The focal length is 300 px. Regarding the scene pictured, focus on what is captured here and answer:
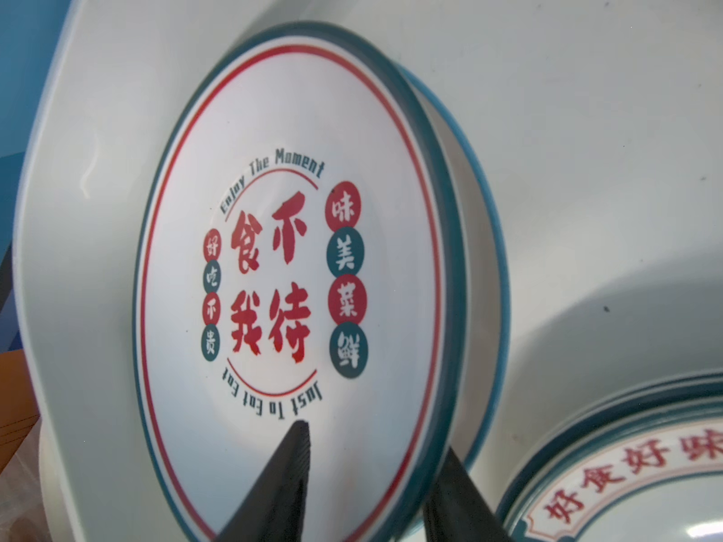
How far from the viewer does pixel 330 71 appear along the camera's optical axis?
0.343 feet

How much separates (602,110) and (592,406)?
4.27 inches

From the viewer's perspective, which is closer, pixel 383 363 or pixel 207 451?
pixel 383 363

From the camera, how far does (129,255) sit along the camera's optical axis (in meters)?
0.186

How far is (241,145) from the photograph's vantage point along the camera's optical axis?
0.462 ft

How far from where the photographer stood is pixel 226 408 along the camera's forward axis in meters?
0.146

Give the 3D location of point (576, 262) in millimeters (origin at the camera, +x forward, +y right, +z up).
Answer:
(122, 86, 4)

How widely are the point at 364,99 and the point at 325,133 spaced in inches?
0.88

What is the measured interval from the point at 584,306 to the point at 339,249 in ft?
0.328

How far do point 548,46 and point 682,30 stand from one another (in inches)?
1.58

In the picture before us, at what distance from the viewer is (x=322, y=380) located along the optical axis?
11.7 centimetres

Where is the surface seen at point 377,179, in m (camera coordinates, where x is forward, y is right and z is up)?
(0.099, 0.005, 0.028)

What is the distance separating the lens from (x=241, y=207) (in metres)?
0.145

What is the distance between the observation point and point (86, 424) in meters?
0.156

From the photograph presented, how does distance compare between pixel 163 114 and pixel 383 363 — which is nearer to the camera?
pixel 383 363

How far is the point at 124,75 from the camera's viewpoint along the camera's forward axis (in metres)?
0.131

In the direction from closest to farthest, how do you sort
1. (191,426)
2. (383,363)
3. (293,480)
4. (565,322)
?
(293,480) < (383,363) < (565,322) < (191,426)
